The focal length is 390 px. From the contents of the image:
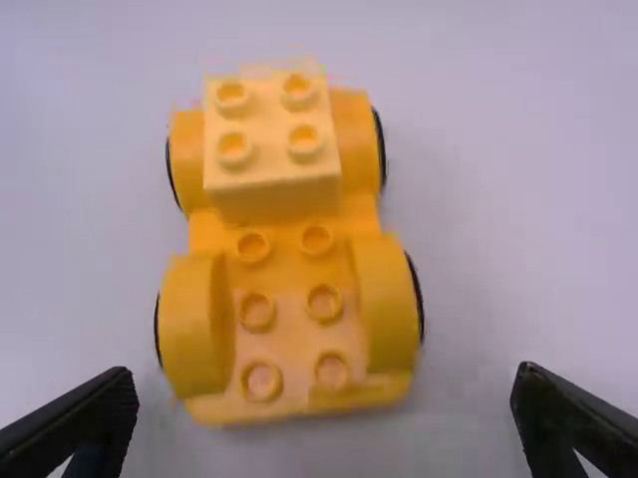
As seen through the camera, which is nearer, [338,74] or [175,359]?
[175,359]

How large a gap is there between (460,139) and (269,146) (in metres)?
0.080

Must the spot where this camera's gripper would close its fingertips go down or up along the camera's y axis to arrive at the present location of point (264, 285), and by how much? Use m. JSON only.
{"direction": "up", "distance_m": 0.025}

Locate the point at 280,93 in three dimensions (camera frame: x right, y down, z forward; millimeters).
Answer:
(-10, -37, 97)

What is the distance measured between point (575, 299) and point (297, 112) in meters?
0.096

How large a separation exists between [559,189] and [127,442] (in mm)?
147

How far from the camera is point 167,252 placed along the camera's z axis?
12.6cm

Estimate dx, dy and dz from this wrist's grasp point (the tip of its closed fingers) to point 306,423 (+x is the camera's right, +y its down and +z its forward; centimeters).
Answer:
(-0.4, 1.3, 0.7)

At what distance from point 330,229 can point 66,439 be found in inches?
2.72

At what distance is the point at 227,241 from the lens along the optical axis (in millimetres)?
102

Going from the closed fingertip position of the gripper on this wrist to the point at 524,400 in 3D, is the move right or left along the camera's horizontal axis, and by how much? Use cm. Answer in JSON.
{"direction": "right", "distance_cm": 4.6}

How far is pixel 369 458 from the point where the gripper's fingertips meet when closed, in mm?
23

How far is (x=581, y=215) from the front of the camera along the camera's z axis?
126mm

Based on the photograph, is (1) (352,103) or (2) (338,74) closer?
(1) (352,103)

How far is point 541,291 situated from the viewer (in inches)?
4.54

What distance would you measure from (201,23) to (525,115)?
144 millimetres

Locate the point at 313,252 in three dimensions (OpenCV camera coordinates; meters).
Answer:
(-0.002, 0.002, 0.096)

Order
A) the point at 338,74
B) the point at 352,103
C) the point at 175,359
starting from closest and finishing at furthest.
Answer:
the point at 175,359, the point at 352,103, the point at 338,74

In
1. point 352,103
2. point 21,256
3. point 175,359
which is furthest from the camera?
point 21,256

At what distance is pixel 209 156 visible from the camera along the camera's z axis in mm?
93

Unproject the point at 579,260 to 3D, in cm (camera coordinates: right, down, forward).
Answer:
(8.0, 0.5, 11.9)

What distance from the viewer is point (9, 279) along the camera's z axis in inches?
4.87

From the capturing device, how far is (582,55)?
0.158 meters

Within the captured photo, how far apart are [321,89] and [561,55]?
0.120m

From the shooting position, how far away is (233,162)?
89 millimetres

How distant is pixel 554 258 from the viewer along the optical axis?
0.120 metres

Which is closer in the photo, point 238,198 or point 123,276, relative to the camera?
point 238,198
